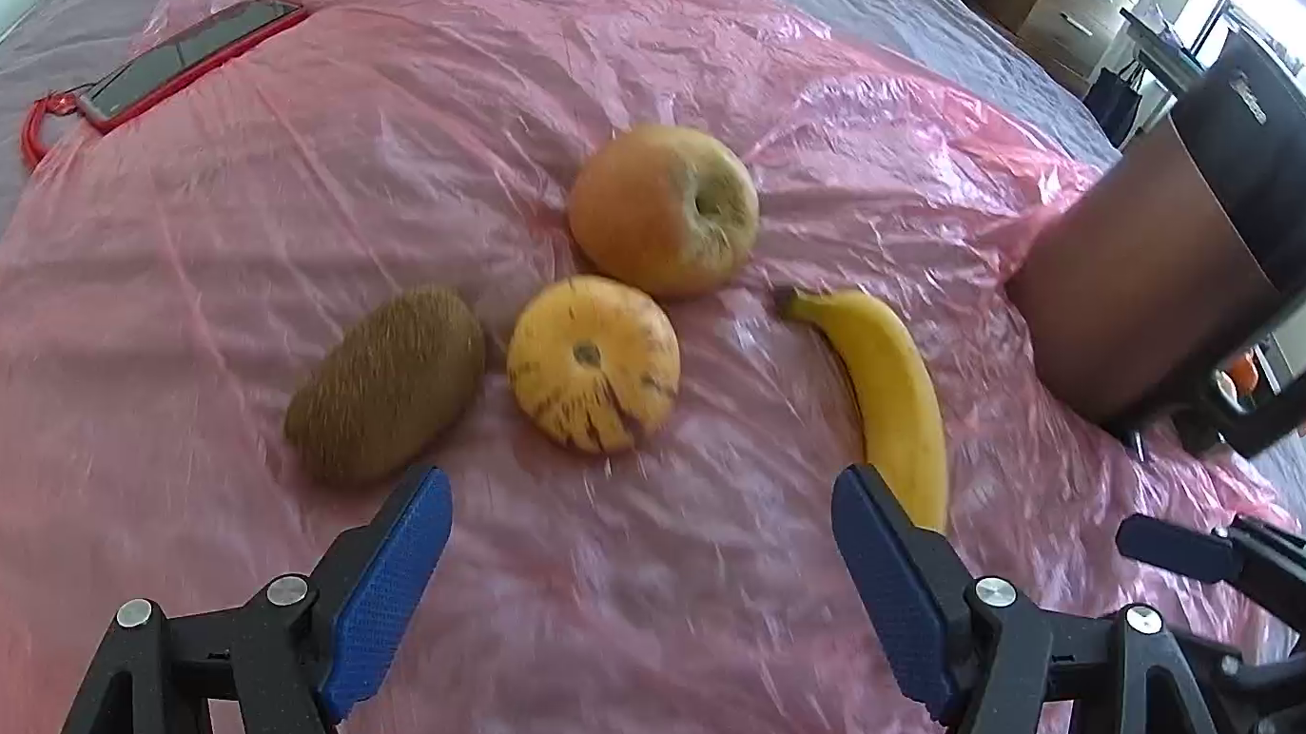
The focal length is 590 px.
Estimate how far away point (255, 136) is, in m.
0.21
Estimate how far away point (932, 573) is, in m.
0.08
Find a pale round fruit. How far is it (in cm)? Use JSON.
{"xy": [662, 203], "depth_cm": 20.6}
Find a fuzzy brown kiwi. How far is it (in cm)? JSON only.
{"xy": [398, 379], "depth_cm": 16.0}
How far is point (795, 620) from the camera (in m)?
0.16
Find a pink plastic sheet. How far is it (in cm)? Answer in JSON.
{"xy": [641, 697], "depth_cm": 13.4}
